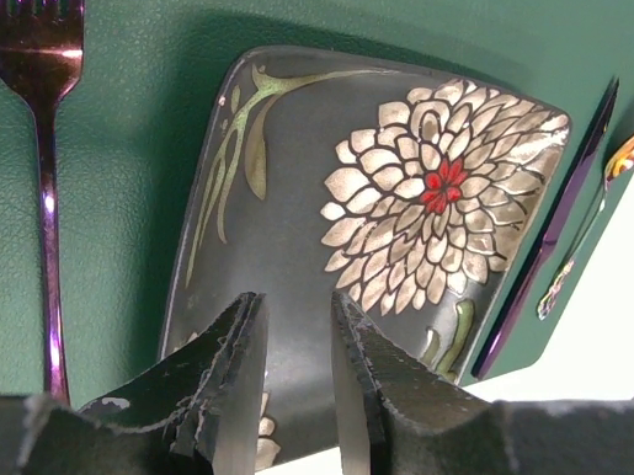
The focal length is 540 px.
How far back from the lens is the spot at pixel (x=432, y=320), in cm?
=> 28.8 centimeters
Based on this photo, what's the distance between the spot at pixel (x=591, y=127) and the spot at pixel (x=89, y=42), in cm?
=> 27.4 centimeters
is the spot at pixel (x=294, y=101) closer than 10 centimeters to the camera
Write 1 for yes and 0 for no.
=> 0
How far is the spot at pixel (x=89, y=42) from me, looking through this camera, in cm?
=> 14.4 centimeters
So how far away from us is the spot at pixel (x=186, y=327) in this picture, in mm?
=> 189 millimeters
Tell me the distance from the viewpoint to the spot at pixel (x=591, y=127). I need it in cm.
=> 30.8 centimeters
